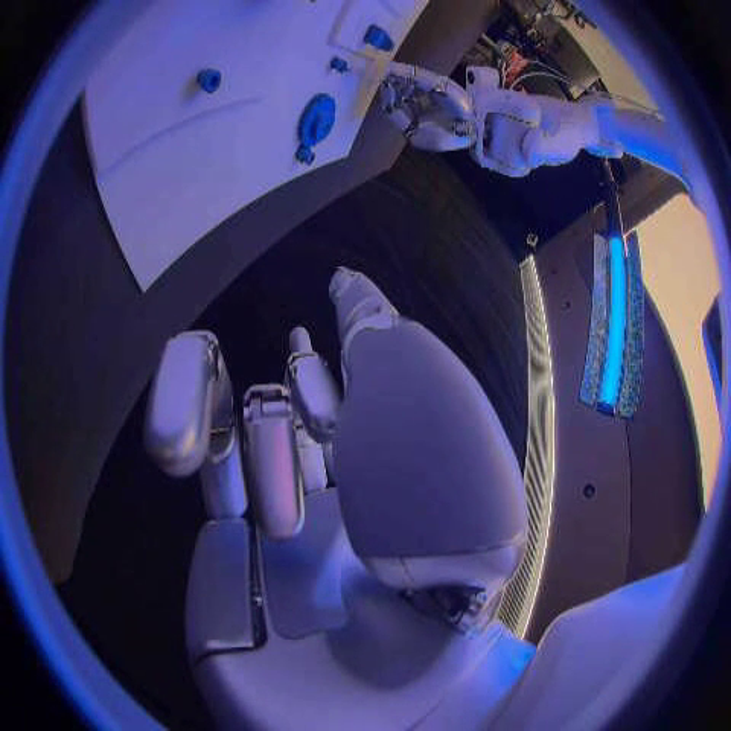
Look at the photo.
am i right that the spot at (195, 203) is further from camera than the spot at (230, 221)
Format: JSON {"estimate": false}
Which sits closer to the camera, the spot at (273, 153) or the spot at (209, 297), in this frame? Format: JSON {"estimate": "spot at (273, 153)"}
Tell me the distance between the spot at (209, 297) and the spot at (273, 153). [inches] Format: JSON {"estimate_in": 7.3}
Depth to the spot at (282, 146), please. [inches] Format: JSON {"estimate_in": 7.2}
